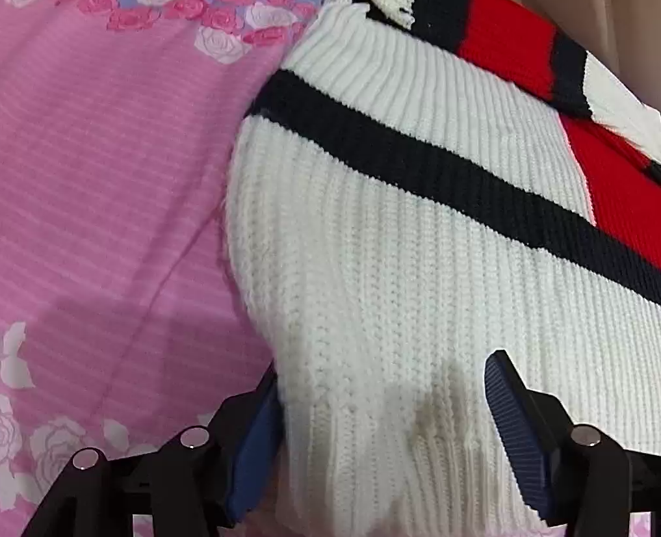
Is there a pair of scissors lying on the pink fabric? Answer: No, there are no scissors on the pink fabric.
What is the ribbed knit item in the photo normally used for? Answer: It is normally worn to keep the body warm.
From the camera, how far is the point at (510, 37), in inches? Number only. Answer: 13
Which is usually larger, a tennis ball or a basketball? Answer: A basketball
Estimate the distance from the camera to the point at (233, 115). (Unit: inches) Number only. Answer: 7
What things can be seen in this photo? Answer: A knit sweater, pink floral fabric and two gripper fingers
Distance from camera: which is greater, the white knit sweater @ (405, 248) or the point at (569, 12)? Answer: point at (569, 12)
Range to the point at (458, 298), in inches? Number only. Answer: 6
